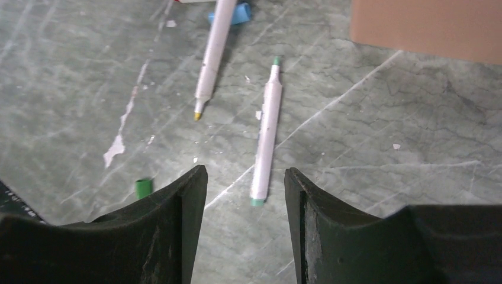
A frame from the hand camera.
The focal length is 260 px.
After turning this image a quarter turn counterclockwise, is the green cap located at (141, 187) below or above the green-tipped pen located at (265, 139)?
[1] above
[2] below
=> [2] below
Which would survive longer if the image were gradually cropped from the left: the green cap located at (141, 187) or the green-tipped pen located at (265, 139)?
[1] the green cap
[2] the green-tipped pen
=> [2] the green-tipped pen
